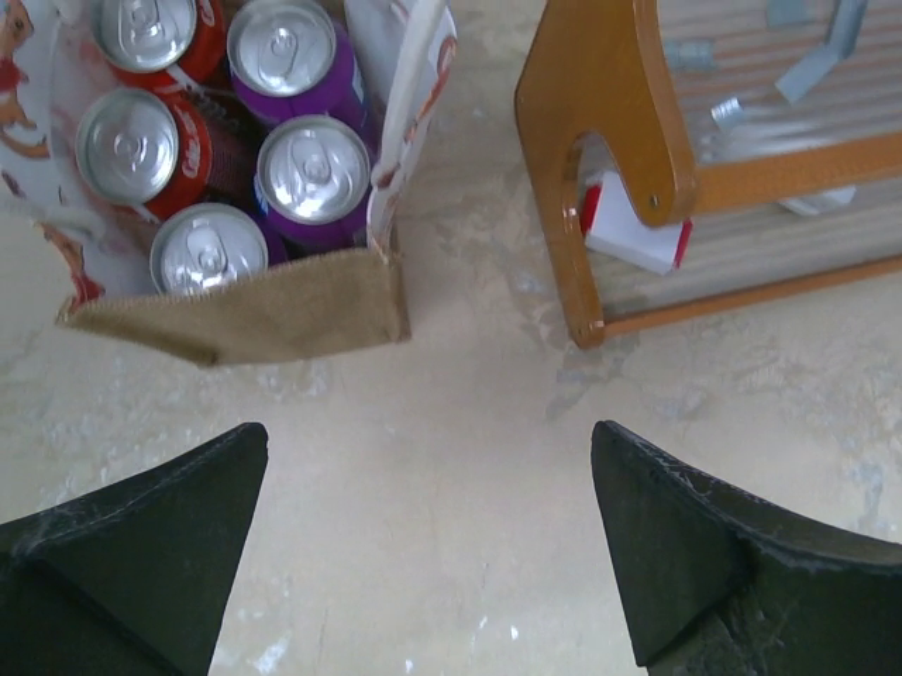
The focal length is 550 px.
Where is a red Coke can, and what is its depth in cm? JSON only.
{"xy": [148, 154], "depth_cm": 25.5}
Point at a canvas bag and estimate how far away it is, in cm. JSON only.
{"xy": [330, 303], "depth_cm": 26.8}
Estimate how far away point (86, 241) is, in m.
0.235
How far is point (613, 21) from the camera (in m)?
0.238
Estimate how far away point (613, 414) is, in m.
0.382
